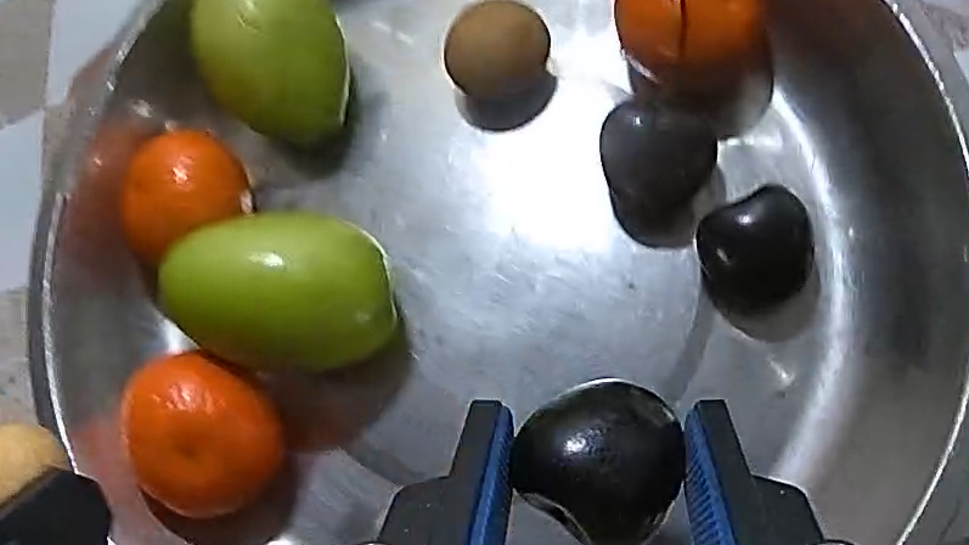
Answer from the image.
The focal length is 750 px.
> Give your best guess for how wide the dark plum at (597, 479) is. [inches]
1.1 inches
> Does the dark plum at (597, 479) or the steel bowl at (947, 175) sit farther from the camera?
the steel bowl
